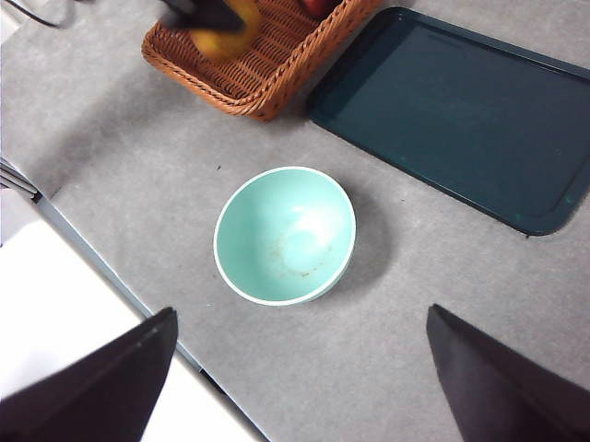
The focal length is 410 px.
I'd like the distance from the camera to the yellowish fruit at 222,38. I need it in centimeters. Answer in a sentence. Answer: The yellowish fruit at 222,38 has a depth from the camera of 43.7 centimeters.
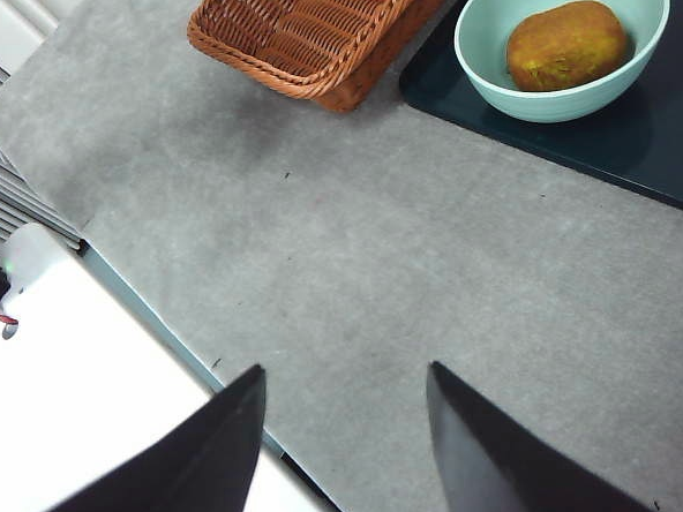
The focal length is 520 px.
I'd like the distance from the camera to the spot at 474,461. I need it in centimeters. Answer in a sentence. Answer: The spot at 474,461 has a depth from the camera of 8.8 centimeters.
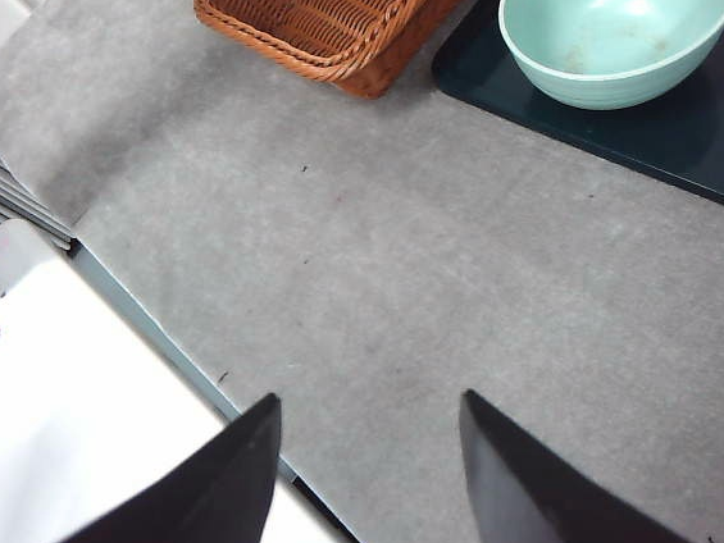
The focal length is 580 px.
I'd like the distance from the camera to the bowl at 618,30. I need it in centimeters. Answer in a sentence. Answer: The bowl at 618,30 has a depth from the camera of 36.3 centimeters.
